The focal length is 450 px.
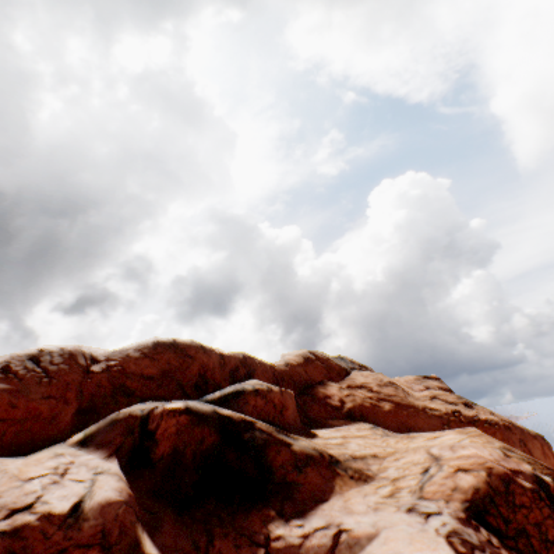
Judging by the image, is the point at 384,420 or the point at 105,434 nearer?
the point at 105,434

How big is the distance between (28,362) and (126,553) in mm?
13725

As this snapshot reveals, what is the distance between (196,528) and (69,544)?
4445 mm

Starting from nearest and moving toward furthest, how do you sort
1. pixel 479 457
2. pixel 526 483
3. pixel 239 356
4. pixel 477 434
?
pixel 526 483 < pixel 479 457 < pixel 477 434 < pixel 239 356

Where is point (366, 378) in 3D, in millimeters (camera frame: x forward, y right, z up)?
(36268, 6844, -7846)

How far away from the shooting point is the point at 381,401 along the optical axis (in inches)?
1309

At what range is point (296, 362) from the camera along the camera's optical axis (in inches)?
1352

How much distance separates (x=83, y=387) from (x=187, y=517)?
10086 mm

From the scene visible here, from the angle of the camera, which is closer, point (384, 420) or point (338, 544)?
point (338, 544)

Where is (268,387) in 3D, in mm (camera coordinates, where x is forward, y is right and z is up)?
(26097, -526, -6145)

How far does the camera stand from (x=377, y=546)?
16.3 meters

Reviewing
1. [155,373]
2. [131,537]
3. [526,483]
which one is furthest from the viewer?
[155,373]

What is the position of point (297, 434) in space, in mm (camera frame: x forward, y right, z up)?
(23878, 999, -7903)

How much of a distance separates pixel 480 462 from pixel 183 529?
11.9 meters

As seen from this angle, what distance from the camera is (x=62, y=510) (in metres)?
14.8

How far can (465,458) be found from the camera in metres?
20.3

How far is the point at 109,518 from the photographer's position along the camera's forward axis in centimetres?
1501

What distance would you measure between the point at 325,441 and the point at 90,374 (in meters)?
13.1

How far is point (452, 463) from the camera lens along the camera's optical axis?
20.1 meters

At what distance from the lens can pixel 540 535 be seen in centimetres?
1717

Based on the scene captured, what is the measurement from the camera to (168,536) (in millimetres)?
16144

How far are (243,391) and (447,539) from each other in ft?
39.1

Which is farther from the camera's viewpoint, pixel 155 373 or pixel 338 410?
pixel 338 410
